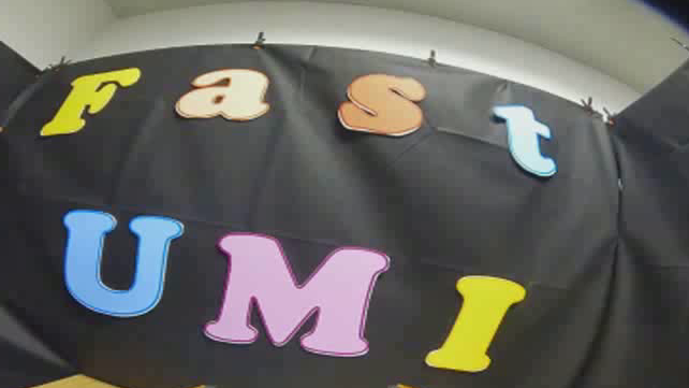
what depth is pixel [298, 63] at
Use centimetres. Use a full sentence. The camera sees pixel [298, 63] at a depth of 77.6 centimetres.
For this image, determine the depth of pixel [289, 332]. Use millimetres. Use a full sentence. Pixel [289, 332] has a depth from the camera of 643 millimetres.
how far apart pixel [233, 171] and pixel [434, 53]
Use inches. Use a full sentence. Measured point to point, pixel [233, 171] and pixel [434, 53] are 27.5 inches apart.
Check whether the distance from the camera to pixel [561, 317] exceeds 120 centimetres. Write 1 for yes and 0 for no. 0
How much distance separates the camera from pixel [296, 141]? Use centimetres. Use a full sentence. Measured from the camera, pixel [296, 141] is 71.9 centimetres away.
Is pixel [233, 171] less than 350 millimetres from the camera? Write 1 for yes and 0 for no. 0
